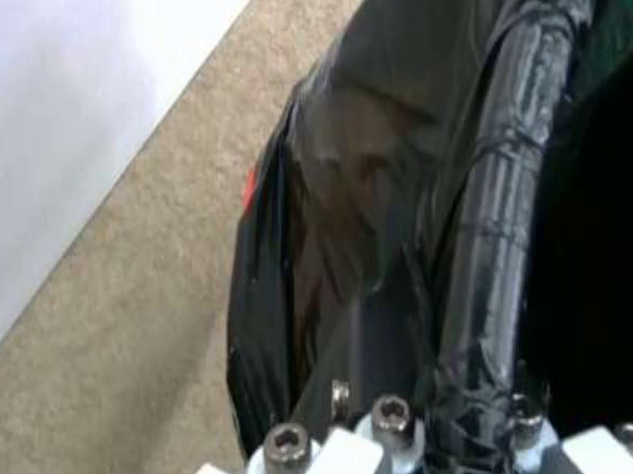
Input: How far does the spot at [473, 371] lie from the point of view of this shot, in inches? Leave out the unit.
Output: 3.0
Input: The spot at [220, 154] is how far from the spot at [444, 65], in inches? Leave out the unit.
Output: 15.4
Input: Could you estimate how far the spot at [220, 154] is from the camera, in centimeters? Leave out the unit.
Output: 48.8
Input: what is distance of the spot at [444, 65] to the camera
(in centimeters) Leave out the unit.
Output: 11.4
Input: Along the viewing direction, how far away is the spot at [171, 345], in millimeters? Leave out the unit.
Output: 401
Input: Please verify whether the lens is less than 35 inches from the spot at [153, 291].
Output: Yes.
